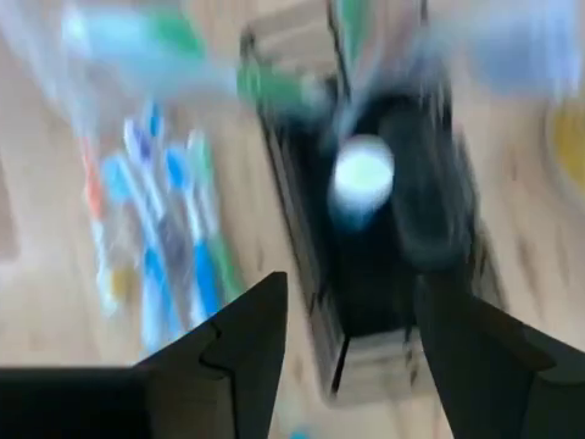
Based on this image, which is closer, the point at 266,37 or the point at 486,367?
the point at 486,367

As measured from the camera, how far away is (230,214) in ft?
0.883

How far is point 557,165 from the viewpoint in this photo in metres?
0.214

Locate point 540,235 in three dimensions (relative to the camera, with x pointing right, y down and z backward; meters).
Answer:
(0.148, 0.010, -0.227)

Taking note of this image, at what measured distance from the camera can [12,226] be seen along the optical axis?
30.9cm

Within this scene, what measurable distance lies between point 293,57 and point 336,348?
0.192 metres

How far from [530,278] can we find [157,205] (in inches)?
9.35

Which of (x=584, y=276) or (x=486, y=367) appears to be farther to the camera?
(x=584, y=276)

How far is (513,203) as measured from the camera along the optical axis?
0.756 ft

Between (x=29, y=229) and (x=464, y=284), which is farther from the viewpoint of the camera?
(x=29, y=229)

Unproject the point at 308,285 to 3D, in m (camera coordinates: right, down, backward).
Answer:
(0.011, 0.043, -0.259)

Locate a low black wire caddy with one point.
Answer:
(413, 232)

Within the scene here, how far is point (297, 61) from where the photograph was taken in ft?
0.850

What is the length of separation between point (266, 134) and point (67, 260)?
174 mm

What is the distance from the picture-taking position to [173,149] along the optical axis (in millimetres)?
247

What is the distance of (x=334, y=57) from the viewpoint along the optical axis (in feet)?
0.832

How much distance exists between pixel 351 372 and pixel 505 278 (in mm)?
112

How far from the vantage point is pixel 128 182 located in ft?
0.855
